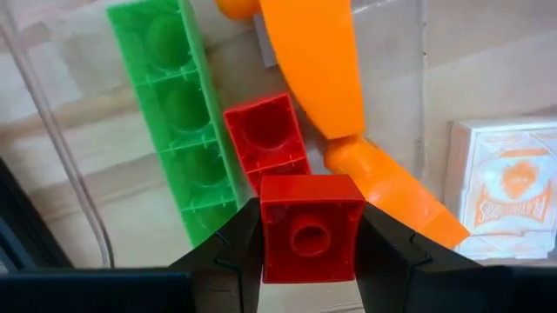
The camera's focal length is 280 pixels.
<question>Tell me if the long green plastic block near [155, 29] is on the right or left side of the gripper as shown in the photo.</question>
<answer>Left</answer>
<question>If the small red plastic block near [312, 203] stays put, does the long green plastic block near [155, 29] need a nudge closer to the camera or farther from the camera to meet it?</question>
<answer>Closer</answer>
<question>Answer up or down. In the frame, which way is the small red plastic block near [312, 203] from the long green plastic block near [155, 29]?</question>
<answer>Down</answer>
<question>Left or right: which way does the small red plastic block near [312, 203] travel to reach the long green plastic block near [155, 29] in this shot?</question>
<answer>Left</answer>
